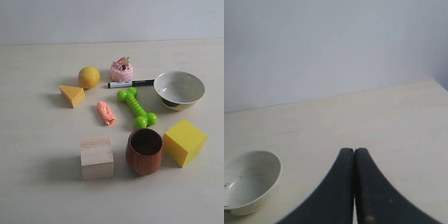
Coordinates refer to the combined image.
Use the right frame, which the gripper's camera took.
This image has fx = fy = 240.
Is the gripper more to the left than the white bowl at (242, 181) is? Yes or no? no
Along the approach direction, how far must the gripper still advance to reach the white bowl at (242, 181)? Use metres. 0.267 m
